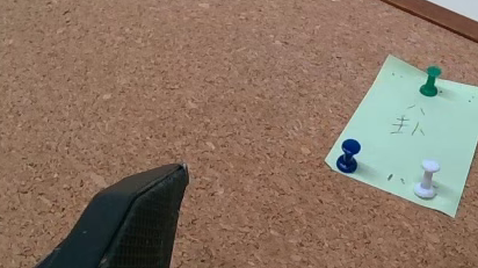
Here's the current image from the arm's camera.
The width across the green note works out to 0.051 m.
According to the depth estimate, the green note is 0.188 m from the camera.
